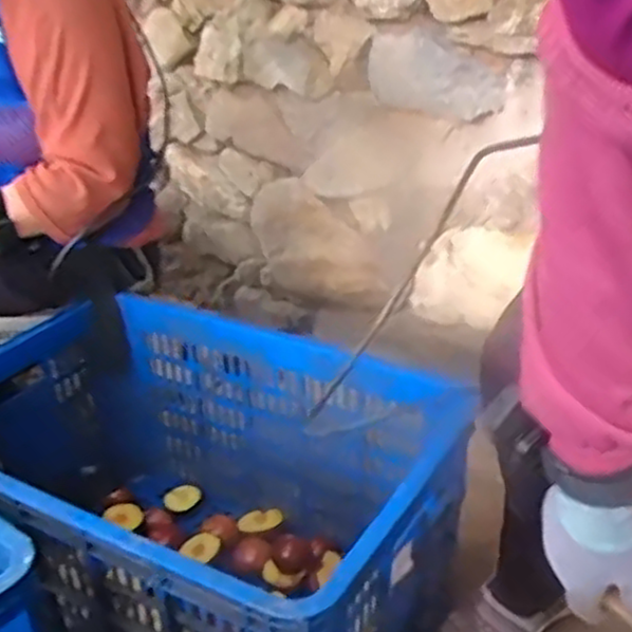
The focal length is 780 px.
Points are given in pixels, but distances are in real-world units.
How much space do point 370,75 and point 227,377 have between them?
1.798ft

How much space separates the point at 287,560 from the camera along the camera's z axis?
0.944 m

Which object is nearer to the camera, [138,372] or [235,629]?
[235,629]

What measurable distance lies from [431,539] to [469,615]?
16.8cm

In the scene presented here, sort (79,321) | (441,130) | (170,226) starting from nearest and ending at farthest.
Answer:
1. (79,321)
2. (441,130)
3. (170,226)

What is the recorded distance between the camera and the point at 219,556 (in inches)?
37.91

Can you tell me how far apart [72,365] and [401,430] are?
442 millimetres

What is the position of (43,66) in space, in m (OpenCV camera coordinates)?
(-0.293, -0.267, 0.858)

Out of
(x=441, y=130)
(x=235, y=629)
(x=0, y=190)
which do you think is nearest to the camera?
(x=235, y=629)

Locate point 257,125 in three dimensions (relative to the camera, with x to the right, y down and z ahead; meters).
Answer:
(-0.107, -0.342, 1.441)

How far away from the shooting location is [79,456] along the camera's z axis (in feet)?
3.537

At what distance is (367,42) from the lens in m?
1.267

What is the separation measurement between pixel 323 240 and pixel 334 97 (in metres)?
0.247

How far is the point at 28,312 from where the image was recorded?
3.096 ft

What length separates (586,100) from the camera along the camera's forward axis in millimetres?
318

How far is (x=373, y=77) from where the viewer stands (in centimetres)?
125.5

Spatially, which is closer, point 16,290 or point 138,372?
point 16,290

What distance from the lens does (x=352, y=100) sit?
1.282 meters

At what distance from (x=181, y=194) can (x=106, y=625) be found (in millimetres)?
1077

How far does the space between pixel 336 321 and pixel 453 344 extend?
0.869ft

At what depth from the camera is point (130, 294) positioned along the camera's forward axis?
3.451 feet

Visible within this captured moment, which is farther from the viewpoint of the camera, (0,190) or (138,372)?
(138,372)

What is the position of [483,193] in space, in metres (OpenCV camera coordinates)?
(0.253, -0.182, 1.204)
